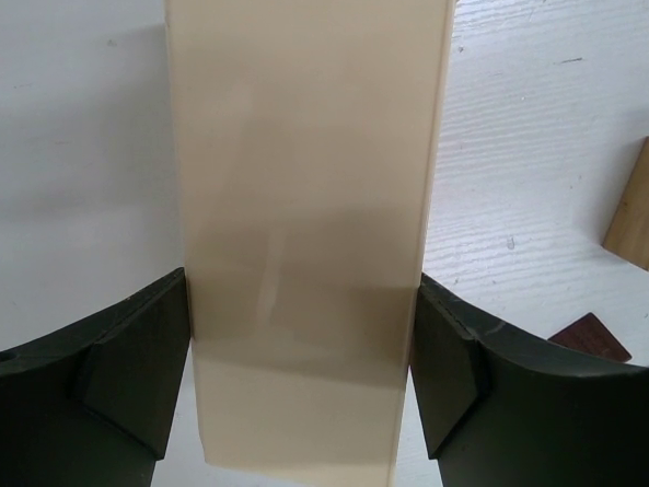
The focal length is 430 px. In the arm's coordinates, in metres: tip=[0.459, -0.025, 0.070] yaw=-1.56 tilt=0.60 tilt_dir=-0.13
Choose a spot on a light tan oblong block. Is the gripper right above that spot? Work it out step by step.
Light tan oblong block: pixel (308, 87)
Spot straight below the gripper: (296, 277)
Offset right in the image ≈ 0.002 m
Offset up in the image ≈ 0.063 m
Image right, in the arm's axes = (cos(yaw), sin(yaw)) = (cos(-1.56), sin(-1.56)) = (0.011, -1.000)
Image up, in the arm's axes = (-sin(yaw), cos(yaw)) = (1.000, 0.011)
Move = offset right × image right + offset up × image up = 0.002 × (0.011, -1.000) + 0.063 × (1.000, 0.011) = (0.063, -0.001) m
New position = tip + move = (0.459, -0.025) + (0.063, -0.001) = (0.522, -0.026) m
Distance to move = √(0.063² + (-0.001)²) = 0.063 m
Lined up (within 0.02 m)? 0.063 ≥ 0.02, so no
